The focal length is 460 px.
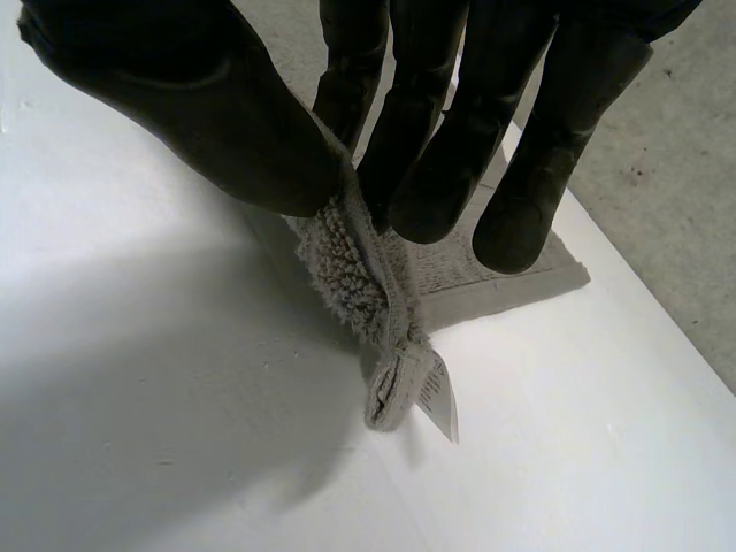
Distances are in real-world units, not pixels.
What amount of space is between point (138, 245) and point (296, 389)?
7.2 cm

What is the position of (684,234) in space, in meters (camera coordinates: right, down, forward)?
(0.389, -0.046, 0.544)

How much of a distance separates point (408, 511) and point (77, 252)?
0.138 m

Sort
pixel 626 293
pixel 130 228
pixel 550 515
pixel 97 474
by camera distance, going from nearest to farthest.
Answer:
pixel 97 474 < pixel 130 228 < pixel 550 515 < pixel 626 293

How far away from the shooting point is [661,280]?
1.857ft

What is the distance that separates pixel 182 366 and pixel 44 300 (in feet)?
0.136

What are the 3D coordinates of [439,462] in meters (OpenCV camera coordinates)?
(0.030, 0.075, 0.178)

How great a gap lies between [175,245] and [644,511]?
280 millimetres

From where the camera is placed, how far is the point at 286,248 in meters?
0.193

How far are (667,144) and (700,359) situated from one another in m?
0.262

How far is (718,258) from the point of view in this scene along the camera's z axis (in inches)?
20.73

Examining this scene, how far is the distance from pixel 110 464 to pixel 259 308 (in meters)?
0.069

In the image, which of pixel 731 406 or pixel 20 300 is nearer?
pixel 20 300

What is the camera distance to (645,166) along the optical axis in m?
0.560

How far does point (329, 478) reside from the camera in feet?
0.478

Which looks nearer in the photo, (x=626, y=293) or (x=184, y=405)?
(x=184, y=405)

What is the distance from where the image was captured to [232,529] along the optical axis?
120mm

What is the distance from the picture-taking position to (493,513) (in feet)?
0.590

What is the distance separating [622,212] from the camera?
0.583m

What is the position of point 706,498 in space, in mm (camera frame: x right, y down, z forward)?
(237, 156, 310)

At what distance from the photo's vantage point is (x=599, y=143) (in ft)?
1.931

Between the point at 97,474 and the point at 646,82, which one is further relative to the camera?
the point at 646,82

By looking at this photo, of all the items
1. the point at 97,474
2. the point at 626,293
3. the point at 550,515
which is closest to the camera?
the point at 97,474
